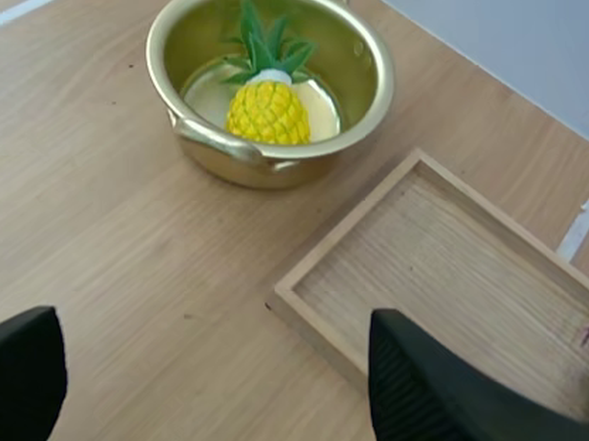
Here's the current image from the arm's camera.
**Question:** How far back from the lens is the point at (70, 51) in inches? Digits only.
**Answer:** 16.5

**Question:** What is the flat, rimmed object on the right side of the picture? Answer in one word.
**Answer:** Tray

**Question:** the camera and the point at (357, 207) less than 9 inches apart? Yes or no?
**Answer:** No

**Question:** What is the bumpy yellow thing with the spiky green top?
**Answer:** It is a pineapple that looks like a toy.

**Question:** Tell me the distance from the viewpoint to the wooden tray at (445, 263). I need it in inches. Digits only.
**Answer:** 14.8

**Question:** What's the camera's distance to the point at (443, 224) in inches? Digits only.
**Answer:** 15.5

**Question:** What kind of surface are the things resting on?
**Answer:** A light wood-grain tabletop

